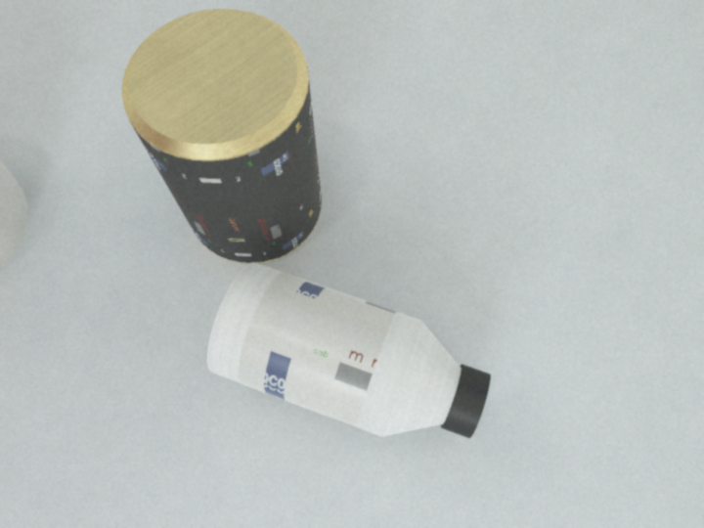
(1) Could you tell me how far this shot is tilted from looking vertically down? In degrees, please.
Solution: 22
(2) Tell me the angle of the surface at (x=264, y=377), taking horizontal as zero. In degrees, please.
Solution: 60
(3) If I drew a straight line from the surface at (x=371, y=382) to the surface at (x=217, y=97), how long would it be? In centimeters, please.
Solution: 12.8
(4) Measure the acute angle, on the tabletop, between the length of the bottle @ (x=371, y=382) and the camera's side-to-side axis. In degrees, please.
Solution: 20
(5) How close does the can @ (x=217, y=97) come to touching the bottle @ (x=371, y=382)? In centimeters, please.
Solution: 1.2
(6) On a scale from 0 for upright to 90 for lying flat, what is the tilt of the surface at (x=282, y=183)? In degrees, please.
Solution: 0
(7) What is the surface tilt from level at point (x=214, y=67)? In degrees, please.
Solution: 0
